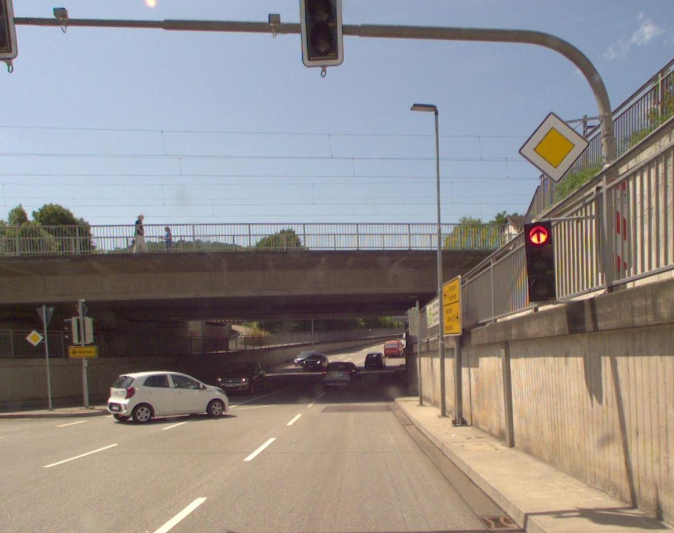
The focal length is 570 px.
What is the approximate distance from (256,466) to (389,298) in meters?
24.4

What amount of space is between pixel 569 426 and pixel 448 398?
30.6ft

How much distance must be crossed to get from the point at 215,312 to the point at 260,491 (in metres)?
31.4

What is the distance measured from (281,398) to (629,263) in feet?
69.1

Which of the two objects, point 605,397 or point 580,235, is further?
point 580,235

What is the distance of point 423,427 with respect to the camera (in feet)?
42.5

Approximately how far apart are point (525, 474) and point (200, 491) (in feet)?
13.8

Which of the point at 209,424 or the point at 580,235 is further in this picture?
the point at 209,424

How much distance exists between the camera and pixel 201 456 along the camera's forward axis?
972 cm

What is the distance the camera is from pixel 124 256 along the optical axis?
24.5 meters

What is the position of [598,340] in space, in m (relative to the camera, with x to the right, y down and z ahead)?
(2.77, 0.78, 5.92)

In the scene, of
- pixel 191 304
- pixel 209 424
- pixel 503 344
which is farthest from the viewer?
pixel 191 304

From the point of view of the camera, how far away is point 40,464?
29.8 feet

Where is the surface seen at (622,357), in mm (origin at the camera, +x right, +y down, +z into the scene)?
(2775, 869, 5380)

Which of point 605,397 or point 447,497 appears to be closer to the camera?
point 605,397

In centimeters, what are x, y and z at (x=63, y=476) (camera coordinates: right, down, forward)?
(-414, 311, 823)

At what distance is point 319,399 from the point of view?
81.4 ft

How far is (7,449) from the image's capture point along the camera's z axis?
37.1 feet

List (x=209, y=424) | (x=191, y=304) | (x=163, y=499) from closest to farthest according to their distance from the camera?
(x=163, y=499), (x=209, y=424), (x=191, y=304)

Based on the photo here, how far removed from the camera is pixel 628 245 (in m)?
6.46

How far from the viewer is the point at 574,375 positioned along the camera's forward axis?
21.5 ft

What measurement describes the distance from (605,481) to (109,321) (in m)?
35.0

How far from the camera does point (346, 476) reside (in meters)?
7.77
